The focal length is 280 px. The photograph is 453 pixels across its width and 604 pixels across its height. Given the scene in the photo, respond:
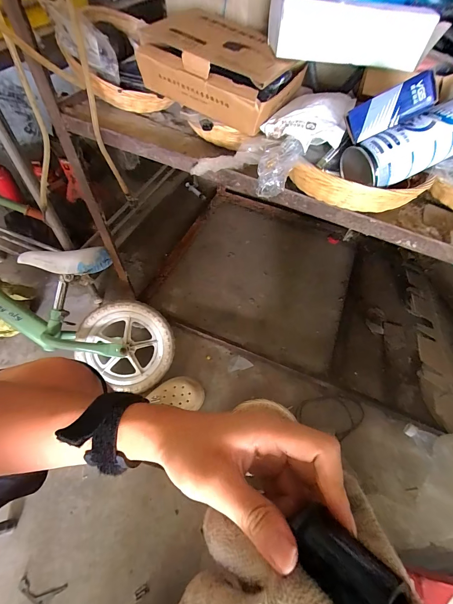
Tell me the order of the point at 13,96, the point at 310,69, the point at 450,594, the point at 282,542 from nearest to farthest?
the point at 282,542, the point at 450,594, the point at 310,69, the point at 13,96

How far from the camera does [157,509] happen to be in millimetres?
692

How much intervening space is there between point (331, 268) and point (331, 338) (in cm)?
34.8

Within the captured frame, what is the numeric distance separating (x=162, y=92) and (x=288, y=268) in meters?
0.813

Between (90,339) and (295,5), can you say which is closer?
(295,5)

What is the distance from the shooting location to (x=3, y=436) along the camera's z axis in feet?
0.752

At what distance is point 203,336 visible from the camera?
0.922 meters

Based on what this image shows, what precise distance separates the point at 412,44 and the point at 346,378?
30.18 inches

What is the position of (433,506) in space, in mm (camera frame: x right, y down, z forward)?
(375, 370, 504)

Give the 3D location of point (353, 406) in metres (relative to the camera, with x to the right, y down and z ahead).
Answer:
(0.375, 0.310, 0.829)

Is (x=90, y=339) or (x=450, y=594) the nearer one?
(x=450, y=594)

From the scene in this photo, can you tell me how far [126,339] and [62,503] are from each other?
1.336 ft

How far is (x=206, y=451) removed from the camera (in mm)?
180

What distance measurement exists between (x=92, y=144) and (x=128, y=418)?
1055 mm

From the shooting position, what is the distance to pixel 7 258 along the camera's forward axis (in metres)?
1.052

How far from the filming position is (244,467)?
0.180 meters

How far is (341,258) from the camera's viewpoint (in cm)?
121.3

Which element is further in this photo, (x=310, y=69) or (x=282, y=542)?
(x=310, y=69)

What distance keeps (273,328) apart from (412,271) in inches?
19.78

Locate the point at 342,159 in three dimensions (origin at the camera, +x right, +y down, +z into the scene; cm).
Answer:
(15.2, -18.6, 36.8)

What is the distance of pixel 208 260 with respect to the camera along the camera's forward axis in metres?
1.116

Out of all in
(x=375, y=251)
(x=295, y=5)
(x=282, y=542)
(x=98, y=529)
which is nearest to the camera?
(x=282, y=542)

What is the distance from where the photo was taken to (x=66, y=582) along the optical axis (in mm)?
620
